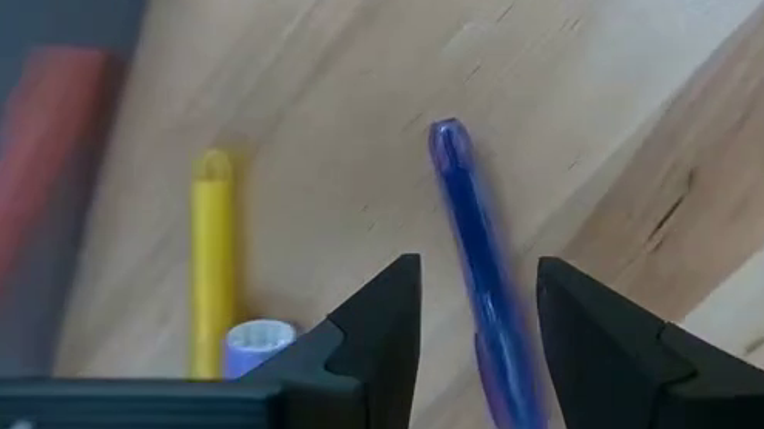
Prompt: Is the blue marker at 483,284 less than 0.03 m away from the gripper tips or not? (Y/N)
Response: Y

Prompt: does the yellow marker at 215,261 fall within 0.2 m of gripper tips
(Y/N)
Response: Y

